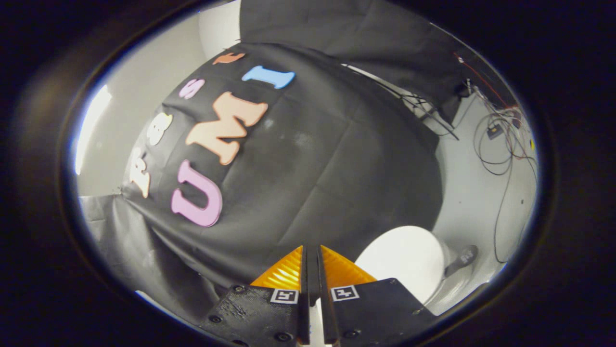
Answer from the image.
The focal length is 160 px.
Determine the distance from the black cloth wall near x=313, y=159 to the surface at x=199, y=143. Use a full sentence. Measured in 3D, the distance from the black cloth wall near x=313, y=159 to the surface at x=199, y=143 is 0.524 metres.
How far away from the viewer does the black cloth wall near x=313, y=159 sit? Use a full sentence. The range from the camera to the black cloth wall near x=313, y=159 is 0.579 metres.
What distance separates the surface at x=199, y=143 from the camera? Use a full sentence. Looking through the camera, the surface at x=199, y=143 is about 0.551 metres away.
